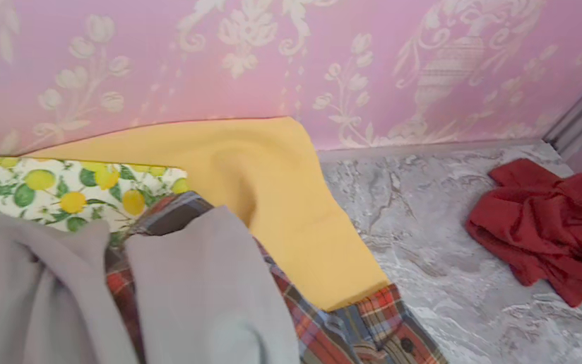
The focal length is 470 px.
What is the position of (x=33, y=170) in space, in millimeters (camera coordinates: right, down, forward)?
(-237, -9, 419)

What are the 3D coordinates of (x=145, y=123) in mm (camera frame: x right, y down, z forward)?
(-150, -55, 478)

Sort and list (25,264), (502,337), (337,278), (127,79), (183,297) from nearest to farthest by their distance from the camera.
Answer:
1. (183,297)
2. (25,264)
3. (127,79)
4. (337,278)
5. (502,337)

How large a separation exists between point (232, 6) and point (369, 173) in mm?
270

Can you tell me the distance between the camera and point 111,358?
9.20 inches

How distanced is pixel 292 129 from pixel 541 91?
0.406 meters

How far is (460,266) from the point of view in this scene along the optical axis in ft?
1.814

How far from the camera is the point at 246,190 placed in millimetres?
470

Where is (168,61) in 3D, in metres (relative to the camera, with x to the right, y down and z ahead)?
(-0.114, -0.102, 0.435)

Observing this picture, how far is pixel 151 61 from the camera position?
0.428 metres

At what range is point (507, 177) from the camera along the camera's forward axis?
2.248 ft

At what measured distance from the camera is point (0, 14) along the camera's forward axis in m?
0.348

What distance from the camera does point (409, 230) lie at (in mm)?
563

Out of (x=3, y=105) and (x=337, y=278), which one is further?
(x=337, y=278)

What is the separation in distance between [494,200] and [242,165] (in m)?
0.327

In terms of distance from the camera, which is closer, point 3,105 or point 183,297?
point 183,297

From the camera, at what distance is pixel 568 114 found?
800 millimetres

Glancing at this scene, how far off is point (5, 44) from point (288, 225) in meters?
0.289

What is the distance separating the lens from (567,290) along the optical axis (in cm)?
57.0

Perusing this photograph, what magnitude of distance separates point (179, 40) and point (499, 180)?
0.474 m

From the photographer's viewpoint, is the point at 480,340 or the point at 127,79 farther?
the point at 480,340

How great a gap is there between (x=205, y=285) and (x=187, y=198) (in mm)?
132

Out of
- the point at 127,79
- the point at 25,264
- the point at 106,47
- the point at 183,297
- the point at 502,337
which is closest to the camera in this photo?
the point at 183,297
